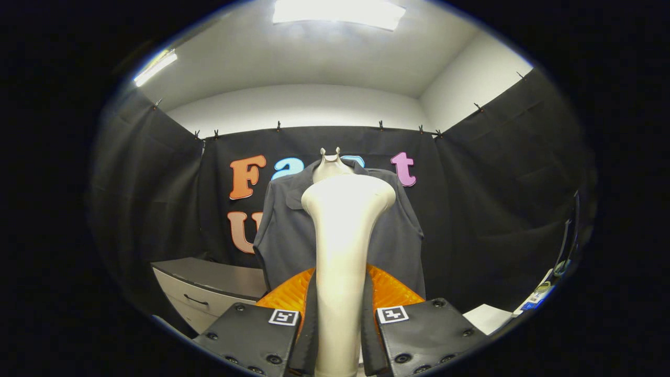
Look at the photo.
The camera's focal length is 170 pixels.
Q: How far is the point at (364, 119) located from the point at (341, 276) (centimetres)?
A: 229.2 centimetres.
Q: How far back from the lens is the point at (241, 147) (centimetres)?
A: 128.9 centimetres.
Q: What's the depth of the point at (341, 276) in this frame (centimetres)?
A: 10.2 centimetres.
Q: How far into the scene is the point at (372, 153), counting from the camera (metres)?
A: 1.354 metres.
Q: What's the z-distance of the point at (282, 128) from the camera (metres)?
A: 1.382 metres.
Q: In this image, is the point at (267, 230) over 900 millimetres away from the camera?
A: No.
